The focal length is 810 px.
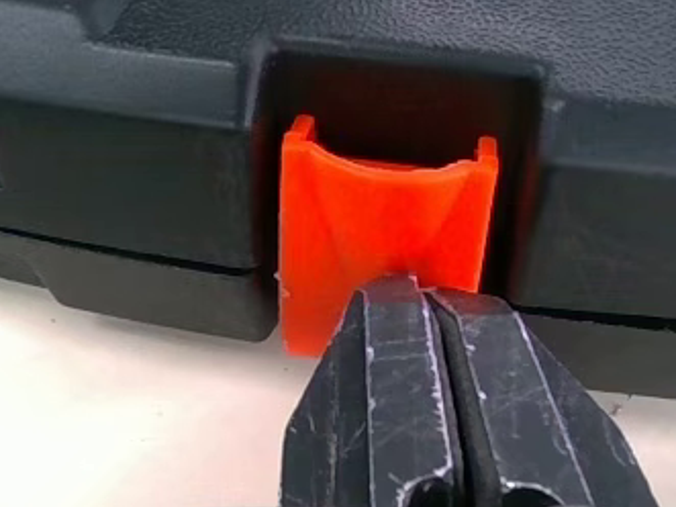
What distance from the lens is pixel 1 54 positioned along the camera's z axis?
0.108 meters

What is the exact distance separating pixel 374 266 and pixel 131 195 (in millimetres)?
36

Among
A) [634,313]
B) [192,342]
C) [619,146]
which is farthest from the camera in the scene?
[192,342]

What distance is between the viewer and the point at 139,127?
0.106 metres

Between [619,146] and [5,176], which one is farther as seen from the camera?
[5,176]

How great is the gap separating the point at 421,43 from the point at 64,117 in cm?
4.8

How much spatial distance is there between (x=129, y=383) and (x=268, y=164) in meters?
0.058

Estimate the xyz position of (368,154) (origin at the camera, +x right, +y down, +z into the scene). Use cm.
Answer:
(0.4, -1.4, 11.1)

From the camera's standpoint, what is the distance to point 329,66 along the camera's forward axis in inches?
4.12

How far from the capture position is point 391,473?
61 millimetres

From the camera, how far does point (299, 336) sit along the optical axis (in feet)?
0.411

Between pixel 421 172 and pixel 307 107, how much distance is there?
0.019 m

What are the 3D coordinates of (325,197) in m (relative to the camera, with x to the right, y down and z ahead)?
(-0.002, -0.007, 0.105)

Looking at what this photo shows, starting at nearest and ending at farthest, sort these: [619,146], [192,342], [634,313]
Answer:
[619,146], [634,313], [192,342]

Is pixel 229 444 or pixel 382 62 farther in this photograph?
pixel 229 444

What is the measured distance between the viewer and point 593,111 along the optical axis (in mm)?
97

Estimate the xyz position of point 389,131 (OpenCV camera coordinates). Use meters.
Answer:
(0.007, -0.016, 0.109)

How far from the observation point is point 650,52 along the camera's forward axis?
10.2cm

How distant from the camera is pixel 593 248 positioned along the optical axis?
10.6 centimetres

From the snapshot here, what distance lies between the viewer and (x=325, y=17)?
4.25 inches

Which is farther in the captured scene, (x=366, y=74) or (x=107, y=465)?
(x=107, y=465)

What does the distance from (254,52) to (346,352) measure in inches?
1.79
